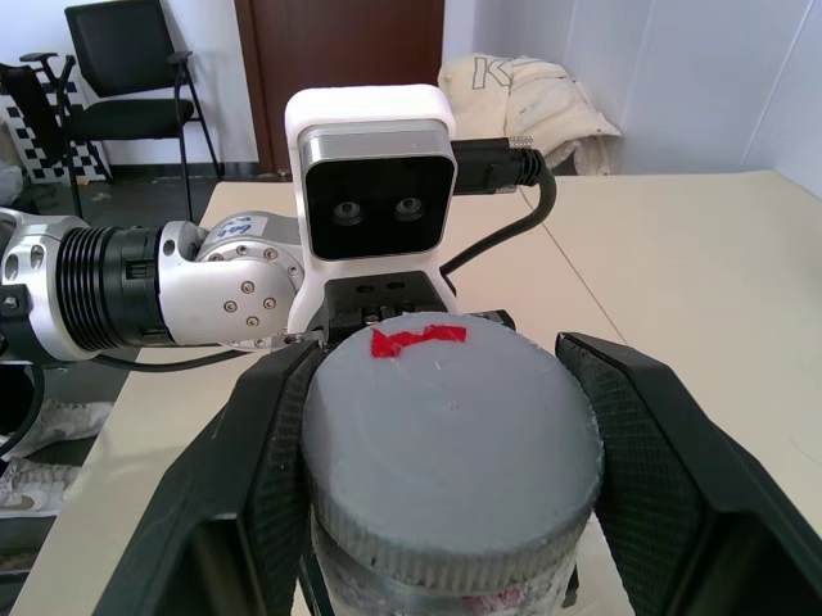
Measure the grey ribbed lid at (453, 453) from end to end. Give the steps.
True size ~ 4.4 cm
Endpoints: (303, 436), (600, 471)
Size in the image = sqrt((600 - 303)**2 + (471 - 436)**2) = 299 px
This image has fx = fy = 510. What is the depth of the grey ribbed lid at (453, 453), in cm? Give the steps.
Depth = focal length * true size / size in the image = 510 * 4.4 / 299 = 7.5 cm
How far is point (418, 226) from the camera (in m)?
0.154
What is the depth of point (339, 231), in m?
0.150
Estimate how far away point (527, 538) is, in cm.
6.5
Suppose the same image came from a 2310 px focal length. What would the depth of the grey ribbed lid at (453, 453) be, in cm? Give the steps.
Depth = focal length * true size / size in the image = 2310 * 4.4 / 299 = 34.0 cm
